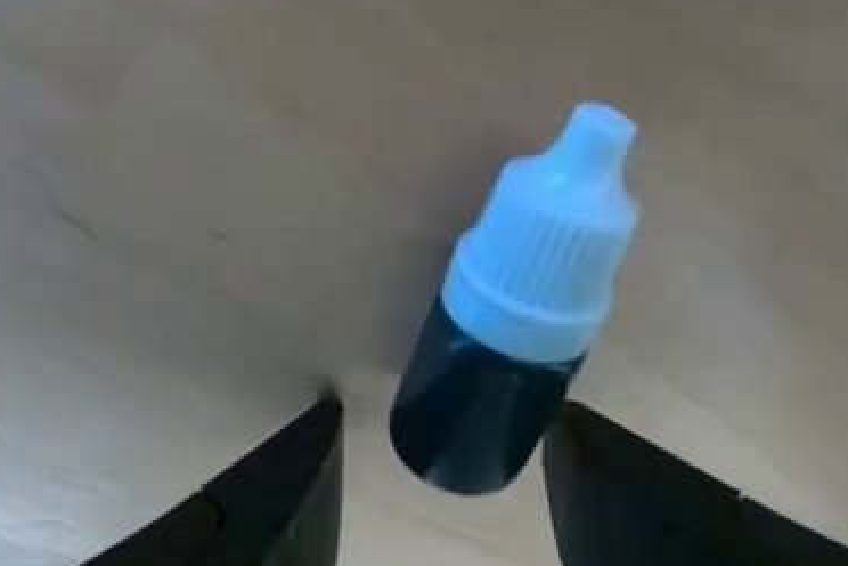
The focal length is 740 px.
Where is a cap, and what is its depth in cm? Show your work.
Location: (541, 252)
Opposite edges: (496, 350), (617, 109)
Size in the image = √((617 − 496)² + (350 − 109)²) = 270 px
Real size ≈ 2.7 cm
Depth = focal length × real size / size in the image = 740 × 2.7 / 270 = 7.4 cm
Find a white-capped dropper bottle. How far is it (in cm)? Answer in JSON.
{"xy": [520, 309], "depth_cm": 7.7}
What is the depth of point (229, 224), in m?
0.08
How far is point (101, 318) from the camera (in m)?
0.09
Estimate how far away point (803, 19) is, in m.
0.07
